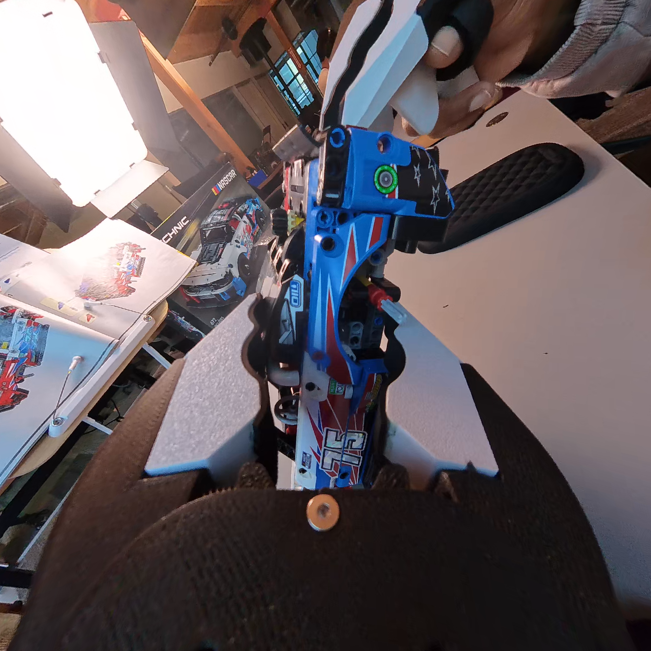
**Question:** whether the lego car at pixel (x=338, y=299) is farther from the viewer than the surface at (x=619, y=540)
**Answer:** No

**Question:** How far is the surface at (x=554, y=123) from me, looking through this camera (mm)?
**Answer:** Approximately 377 mm

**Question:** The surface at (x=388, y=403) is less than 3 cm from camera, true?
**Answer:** No

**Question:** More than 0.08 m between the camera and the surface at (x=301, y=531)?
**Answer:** No

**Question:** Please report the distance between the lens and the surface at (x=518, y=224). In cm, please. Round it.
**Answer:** Approximately 30 cm

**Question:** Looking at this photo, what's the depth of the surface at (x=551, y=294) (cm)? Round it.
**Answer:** Approximately 23 cm

